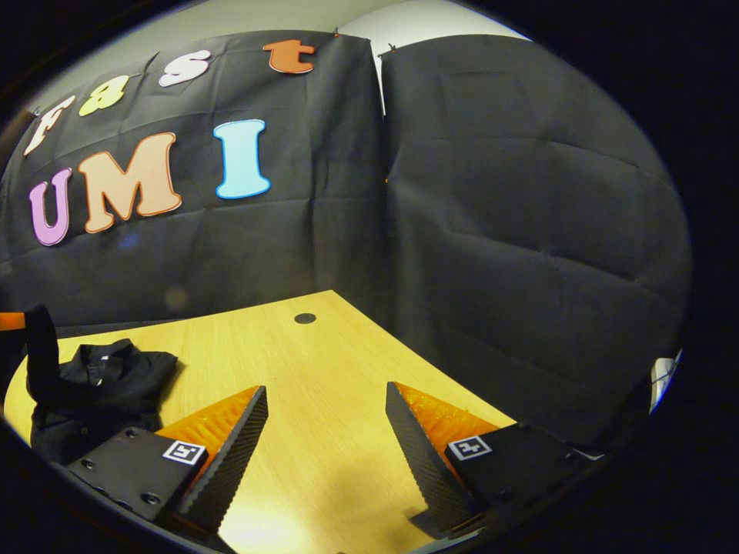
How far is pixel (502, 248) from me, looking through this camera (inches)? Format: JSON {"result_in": 26.1}
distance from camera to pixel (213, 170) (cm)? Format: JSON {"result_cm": 59.7}
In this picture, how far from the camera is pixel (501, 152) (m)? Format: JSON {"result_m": 0.574}
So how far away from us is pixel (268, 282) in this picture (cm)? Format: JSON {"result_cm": 76.8}
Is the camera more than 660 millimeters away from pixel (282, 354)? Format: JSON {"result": false}
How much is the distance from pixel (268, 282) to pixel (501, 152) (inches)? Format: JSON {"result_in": 33.7}
